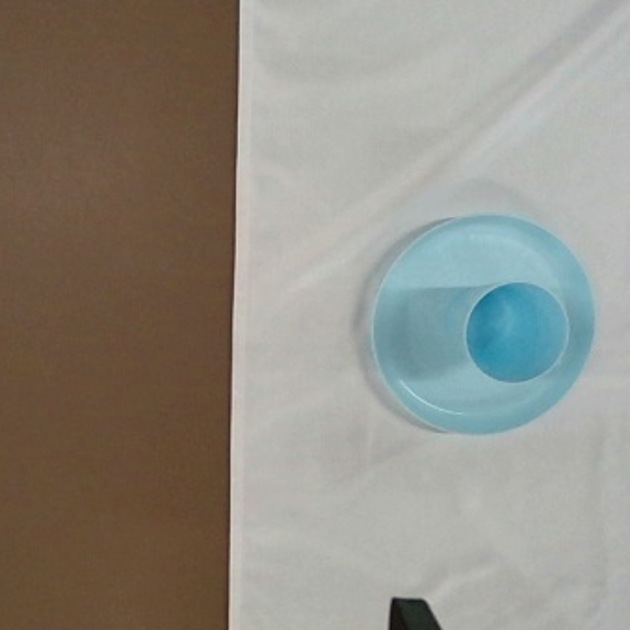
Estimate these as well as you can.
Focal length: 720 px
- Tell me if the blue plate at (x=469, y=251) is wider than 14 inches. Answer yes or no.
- no
